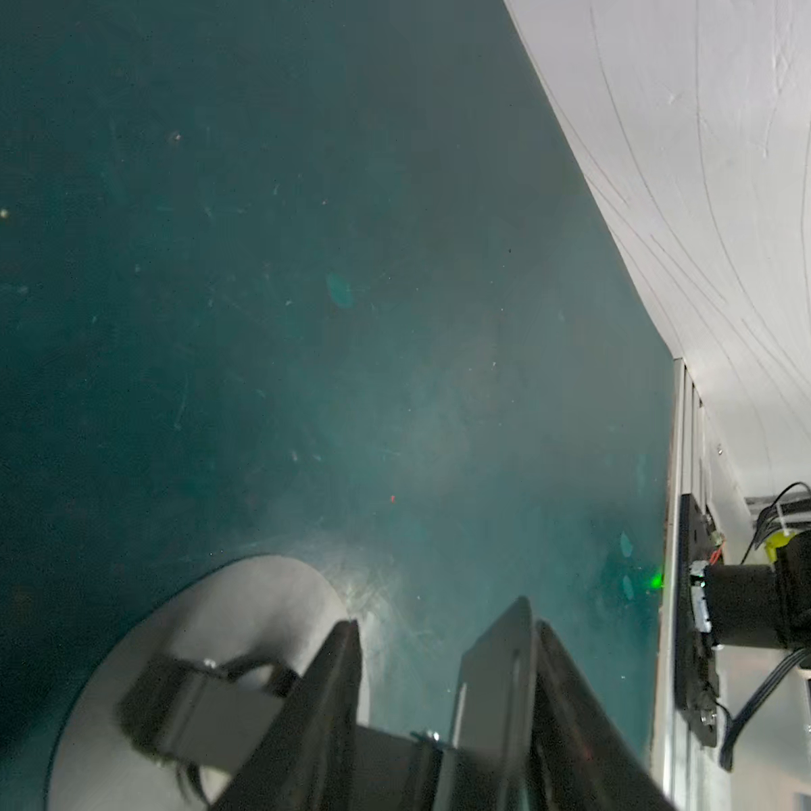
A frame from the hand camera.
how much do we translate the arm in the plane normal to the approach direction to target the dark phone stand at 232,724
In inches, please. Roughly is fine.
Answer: left by 2 inches and down by 1 inch
